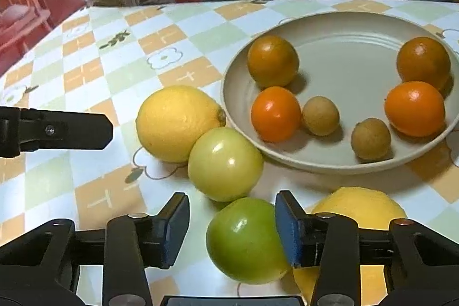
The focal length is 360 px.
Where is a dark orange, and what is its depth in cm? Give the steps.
Location: (276, 111)
Edges: (262, 91), (289, 137)
Size in pixels = sqrt((289 - 262)^2 + (137 - 91)^2) = 53 px
Actual size: about 3.7 cm
Depth = focal length * actual size / size in pixels = 360 * 3.7 / 53 = 25.1 cm
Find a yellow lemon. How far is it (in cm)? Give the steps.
Location: (176, 115)
Edges: (145, 149), (205, 93)
Size in pixels = sqrt((205 - 145)^2 + (149 - 93)^2) = 82 px
Actual size: about 5.8 cm
Depth = focal length * actual size / size in pixels = 360 * 5.8 / 82 = 25.5 cm
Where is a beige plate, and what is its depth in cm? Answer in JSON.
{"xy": [347, 51], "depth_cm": 31.3}
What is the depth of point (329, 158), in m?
0.233
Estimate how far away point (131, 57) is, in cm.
41.7
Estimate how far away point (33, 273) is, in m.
0.059
